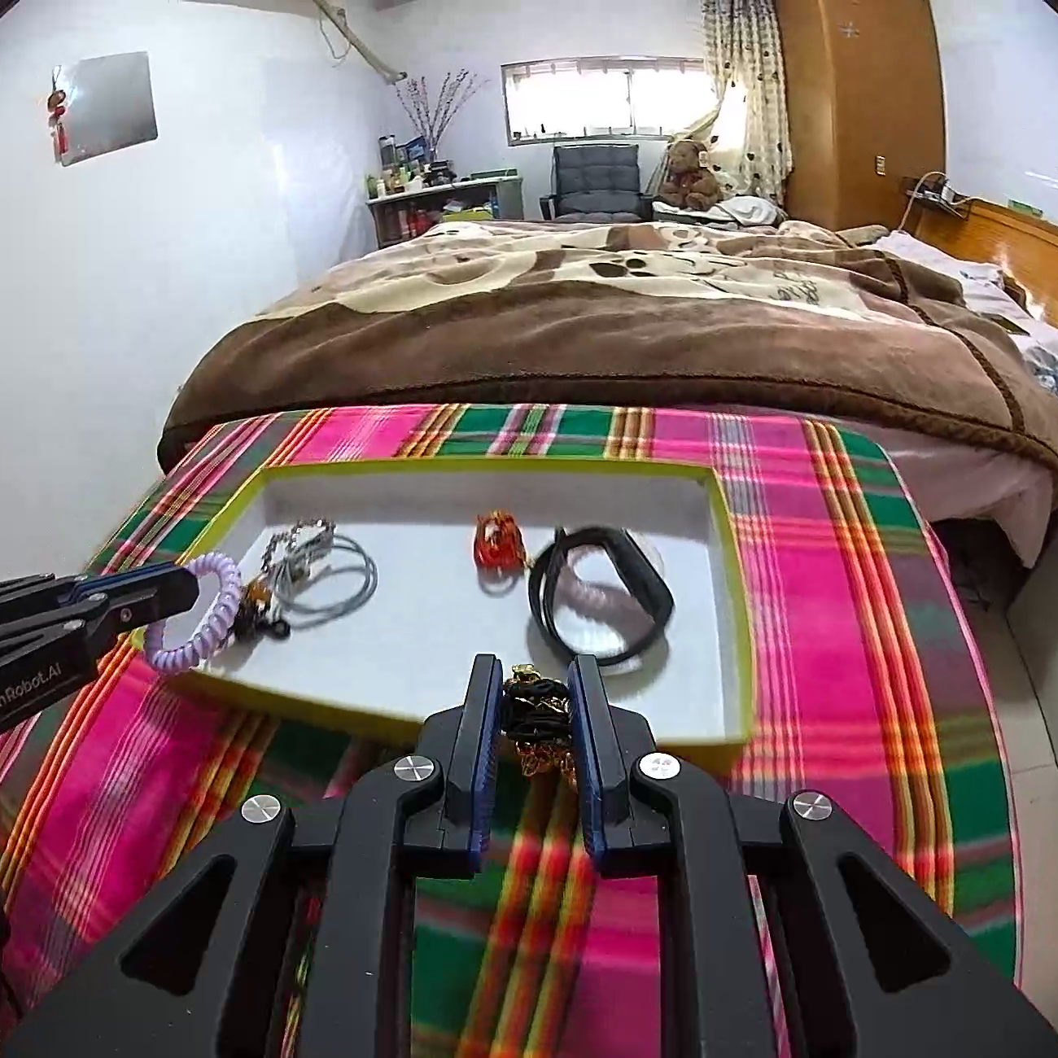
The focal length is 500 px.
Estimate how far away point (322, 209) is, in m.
1.791
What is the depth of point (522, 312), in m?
0.724
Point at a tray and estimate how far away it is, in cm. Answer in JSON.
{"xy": [734, 587], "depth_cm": 19.5}
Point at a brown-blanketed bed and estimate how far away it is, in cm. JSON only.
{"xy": [616, 326], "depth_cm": 66.8}
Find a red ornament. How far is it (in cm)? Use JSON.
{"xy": [500, 542], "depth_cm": 24.7}
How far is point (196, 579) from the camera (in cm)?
17.4
